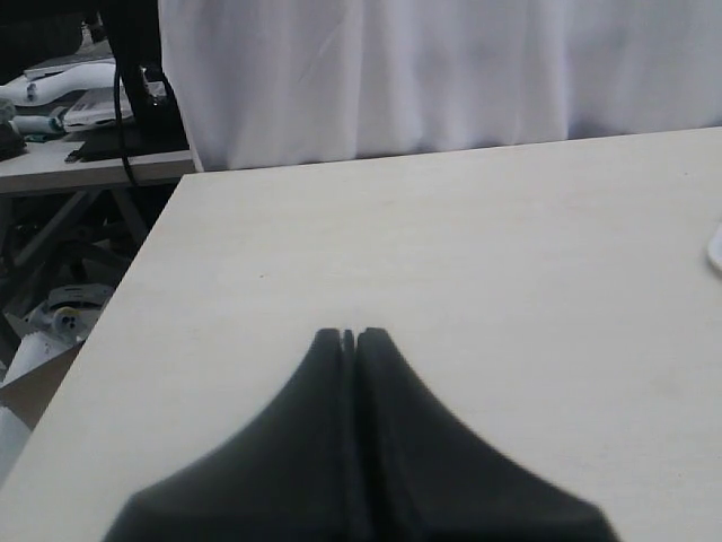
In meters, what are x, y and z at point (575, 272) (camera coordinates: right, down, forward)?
(0.175, 0.022, 0.450)

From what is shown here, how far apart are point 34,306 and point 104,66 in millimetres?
449

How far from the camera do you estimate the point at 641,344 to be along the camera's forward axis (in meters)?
0.376

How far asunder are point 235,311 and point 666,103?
0.559 m

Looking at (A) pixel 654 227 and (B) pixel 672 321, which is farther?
(A) pixel 654 227

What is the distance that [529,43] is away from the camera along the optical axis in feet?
2.019

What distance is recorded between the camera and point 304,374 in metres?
0.094

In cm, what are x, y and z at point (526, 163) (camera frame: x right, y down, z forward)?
(19.0, -9.4, 63.3)

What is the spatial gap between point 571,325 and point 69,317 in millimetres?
825

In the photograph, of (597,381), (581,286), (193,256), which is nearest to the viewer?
(597,381)

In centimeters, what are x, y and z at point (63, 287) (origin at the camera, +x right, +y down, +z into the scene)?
(-53.1, 7.4, 100.8)

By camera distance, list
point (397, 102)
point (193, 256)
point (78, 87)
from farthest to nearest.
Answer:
point (78, 87)
point (397, 102)
point (193, 256)

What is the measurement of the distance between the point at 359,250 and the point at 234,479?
45.0 cm

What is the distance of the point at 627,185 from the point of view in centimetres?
56.4

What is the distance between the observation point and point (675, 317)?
1.296 feet

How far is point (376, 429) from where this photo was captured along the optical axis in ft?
0.256

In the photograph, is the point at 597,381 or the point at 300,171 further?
the point at 300,171

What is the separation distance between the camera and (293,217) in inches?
22.71

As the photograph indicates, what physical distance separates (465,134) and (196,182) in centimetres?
33.1

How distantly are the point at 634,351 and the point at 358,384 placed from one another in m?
0.332

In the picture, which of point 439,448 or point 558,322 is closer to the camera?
point 439,448

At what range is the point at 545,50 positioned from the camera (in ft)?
2.022

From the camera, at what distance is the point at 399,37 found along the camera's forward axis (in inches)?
23.59
